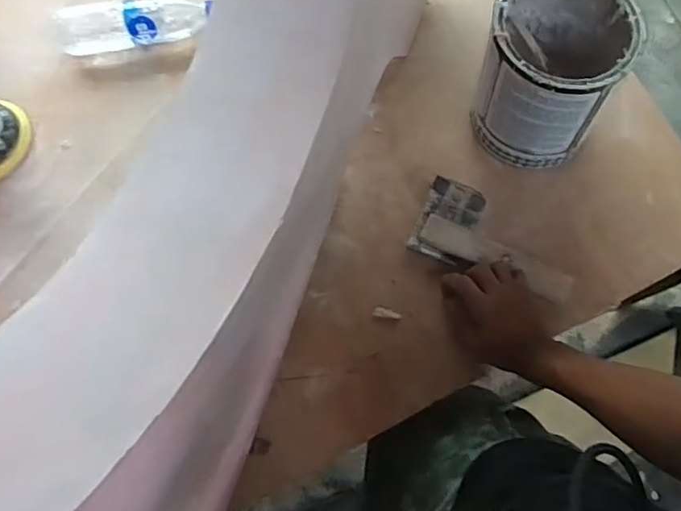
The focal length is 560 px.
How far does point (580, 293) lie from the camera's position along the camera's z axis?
2.152 ft

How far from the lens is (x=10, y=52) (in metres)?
0.833

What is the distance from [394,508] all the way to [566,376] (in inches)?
10.44

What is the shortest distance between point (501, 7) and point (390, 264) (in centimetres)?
33.8

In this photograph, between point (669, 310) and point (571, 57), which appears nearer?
point (571, 57)

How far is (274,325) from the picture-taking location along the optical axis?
57.0cm

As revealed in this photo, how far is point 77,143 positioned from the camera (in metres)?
0.807

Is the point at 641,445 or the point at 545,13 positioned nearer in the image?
the point at 641,445

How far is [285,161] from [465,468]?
0.388 meters

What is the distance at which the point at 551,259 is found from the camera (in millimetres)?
700

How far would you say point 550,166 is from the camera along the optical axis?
2.304 ft

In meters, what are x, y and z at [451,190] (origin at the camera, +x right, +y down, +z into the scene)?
(0.141, -0.082, 0.684)

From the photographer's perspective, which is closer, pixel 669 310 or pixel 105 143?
pixel 105 143

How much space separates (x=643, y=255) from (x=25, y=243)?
0.787 metres

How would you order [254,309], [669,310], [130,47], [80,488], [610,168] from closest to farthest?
[80,488] < [254,309] < [610,168] < [130,47] < [669,310]

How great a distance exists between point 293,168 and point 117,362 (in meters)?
0.193

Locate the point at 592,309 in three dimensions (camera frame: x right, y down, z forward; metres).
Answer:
(0.309, 0.067, 0.657)

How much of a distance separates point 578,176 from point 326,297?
0.370m

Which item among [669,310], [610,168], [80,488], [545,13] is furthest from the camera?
[669,310]

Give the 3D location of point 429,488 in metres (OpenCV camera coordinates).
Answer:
(0.106, 0.261, 0.661)

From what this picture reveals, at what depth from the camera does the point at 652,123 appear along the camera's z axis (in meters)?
0.723

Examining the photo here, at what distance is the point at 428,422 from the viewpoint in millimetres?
704

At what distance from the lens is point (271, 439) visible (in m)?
0.670
